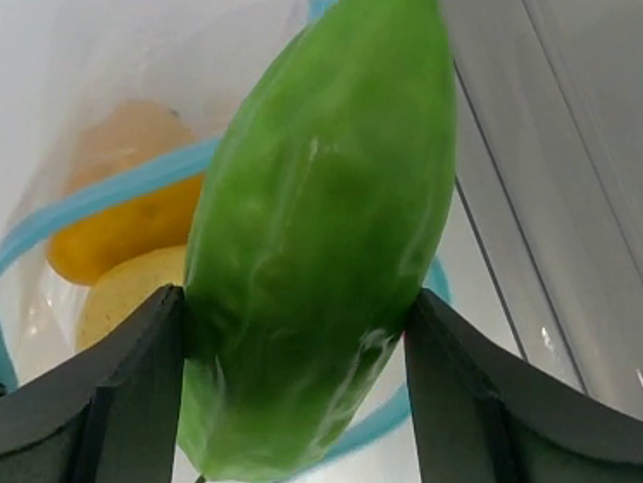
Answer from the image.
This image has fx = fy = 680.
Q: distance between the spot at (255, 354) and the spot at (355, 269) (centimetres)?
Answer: Approx. 3 cm
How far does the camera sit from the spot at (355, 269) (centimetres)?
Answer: Approx. 12 cm
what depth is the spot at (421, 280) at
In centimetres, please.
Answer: Approx. 14 cm
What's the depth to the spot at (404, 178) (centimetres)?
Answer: Approx. 12 cm
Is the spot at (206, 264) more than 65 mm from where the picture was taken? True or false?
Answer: True
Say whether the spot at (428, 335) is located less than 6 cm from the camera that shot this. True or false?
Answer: False
